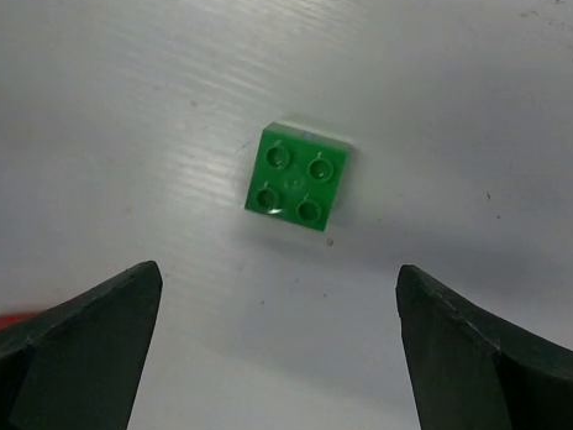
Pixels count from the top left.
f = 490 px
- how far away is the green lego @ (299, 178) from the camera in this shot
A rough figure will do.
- roughly 18 centimeters
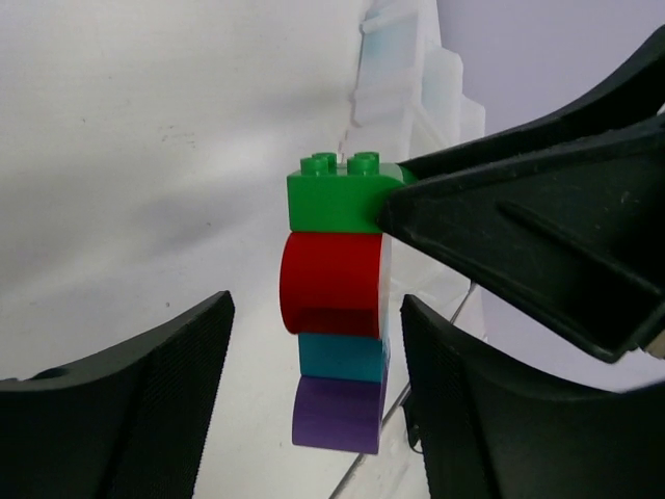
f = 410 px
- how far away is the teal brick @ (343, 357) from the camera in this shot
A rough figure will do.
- roughly 15 centimeters
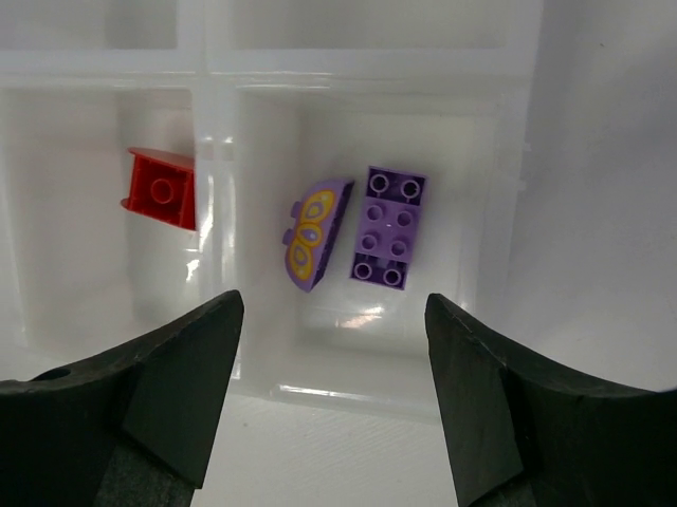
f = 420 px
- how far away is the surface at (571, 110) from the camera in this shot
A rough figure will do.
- roughly 21 centimeters
